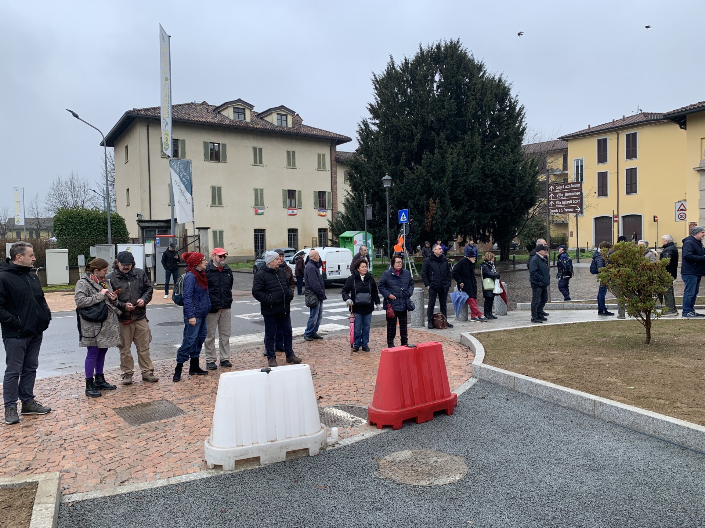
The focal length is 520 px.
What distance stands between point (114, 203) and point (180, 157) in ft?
61.7

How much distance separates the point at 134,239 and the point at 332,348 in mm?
32589

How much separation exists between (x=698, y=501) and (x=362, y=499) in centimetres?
222

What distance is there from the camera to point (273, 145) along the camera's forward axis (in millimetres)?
43750

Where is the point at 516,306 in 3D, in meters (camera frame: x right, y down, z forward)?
(4.55, 1.17, 14.45)

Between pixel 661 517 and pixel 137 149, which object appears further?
pixel 137 149

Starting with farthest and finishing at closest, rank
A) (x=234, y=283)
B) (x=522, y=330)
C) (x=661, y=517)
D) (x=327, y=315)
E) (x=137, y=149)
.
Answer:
(x=137, y=149) > (x=234, y=283) > (x=327, y=315) > (x=522, y=330) > (x=661, y=517)

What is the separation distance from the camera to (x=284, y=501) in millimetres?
3611

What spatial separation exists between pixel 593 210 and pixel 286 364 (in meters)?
51.2

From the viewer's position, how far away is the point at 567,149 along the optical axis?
60125mm

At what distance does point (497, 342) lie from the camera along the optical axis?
8.70 m

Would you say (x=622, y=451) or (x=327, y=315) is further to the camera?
(x=327, y=315)

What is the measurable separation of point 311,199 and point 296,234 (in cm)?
343

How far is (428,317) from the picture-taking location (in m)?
11.2

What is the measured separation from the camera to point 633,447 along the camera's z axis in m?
4.38

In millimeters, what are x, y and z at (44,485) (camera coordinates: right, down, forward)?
(-2195, 1583, 3719)

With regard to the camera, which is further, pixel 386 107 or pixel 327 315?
pixel 386 107

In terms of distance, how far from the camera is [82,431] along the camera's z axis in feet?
17.0

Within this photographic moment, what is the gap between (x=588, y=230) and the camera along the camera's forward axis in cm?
5244

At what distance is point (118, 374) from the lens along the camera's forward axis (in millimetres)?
7574

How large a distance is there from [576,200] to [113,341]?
11964 mm

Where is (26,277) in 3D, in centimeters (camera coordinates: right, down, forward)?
(-350, 14, 561)

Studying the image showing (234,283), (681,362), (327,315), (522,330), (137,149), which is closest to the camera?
(681,362)
